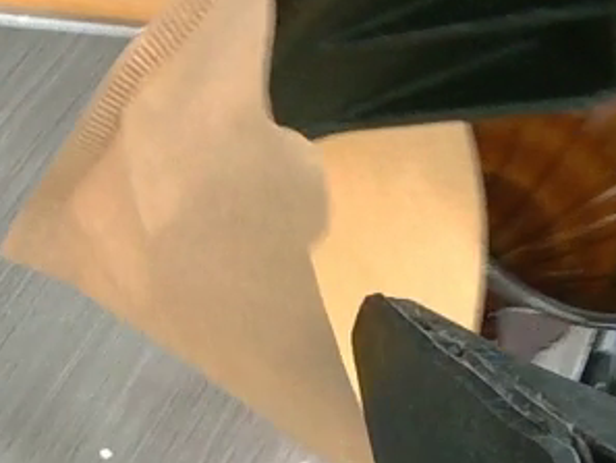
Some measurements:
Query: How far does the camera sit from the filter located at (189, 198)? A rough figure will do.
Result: 18 cm
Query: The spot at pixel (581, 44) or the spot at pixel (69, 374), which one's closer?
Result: The spot at pixel (581, 44)
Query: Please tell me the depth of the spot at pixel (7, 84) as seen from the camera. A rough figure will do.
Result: 49 cm
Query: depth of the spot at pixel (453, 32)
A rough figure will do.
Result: 16 cm
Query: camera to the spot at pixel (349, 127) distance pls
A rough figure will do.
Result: 18 cm
